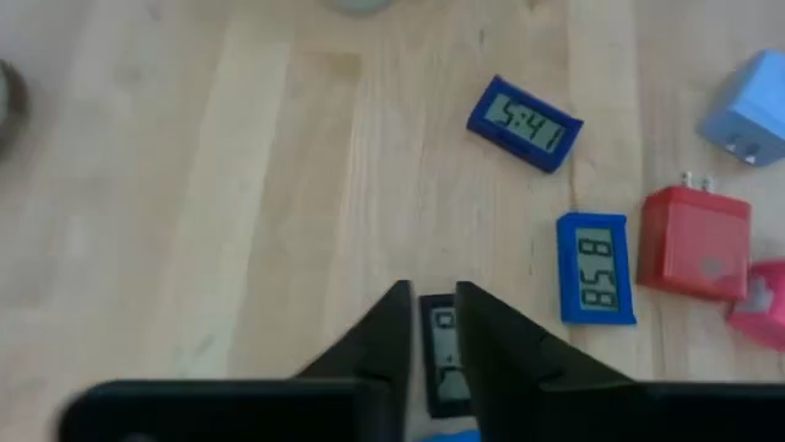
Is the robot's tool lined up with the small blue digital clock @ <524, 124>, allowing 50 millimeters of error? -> no
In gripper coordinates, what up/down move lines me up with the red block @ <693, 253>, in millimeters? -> down by 29
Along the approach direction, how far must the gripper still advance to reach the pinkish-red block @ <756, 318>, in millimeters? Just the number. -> 84
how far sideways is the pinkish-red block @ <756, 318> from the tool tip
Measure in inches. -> right by 7.1
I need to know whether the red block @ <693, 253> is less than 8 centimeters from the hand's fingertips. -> no
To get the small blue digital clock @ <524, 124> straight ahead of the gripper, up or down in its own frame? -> up
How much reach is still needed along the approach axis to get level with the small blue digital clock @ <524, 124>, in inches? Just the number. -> 6.0
